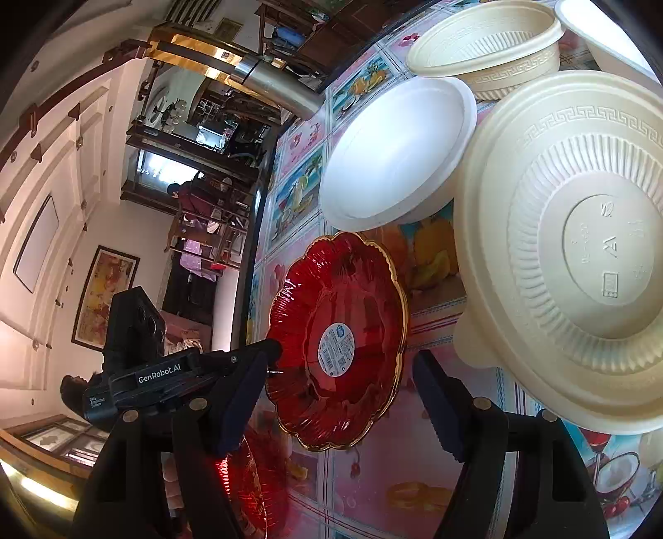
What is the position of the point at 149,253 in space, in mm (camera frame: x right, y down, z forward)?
(-3572, -607, 3836)

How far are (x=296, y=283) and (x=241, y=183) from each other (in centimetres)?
424.4

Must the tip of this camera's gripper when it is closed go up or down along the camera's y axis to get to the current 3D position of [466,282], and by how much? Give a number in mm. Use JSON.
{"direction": "up", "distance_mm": 37}

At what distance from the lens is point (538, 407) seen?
3.15 inches

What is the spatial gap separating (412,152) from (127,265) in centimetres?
516.4

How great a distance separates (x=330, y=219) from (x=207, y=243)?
7.874 ft

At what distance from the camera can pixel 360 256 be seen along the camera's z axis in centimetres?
17.7

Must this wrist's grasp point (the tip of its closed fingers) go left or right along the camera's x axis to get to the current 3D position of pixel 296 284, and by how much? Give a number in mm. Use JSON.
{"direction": "left", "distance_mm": 38}

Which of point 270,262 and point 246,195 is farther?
point 246,195

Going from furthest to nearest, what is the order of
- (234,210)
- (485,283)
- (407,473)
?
(234,210) > (407,473) > (485,283)

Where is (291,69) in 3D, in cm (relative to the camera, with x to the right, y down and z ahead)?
(-55.2, -254.4, 217.8)

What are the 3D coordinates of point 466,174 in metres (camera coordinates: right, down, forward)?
(0.053, -0.045, 0.088)

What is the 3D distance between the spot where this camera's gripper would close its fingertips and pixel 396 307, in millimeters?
40

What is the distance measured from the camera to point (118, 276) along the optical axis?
3.338m

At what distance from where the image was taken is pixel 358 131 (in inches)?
7.13

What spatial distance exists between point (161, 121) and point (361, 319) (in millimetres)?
6286

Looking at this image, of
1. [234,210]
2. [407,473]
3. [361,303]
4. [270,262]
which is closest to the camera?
[407,473]

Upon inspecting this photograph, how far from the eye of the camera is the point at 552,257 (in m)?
0.091

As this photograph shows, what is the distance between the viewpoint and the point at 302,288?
224 millimetres

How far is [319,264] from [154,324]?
16.8 centimetres

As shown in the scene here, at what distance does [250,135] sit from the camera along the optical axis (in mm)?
4507

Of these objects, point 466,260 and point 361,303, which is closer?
point 466,260

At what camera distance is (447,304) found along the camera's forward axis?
5.33 inches

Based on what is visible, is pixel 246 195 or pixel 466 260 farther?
pixel 246 195

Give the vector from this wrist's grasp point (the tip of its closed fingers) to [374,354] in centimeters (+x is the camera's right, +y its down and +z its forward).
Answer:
(2.3, 1.0, 3.6)

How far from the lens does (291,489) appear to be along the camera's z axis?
18.7 centimetres

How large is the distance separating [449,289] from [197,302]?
13.668ft
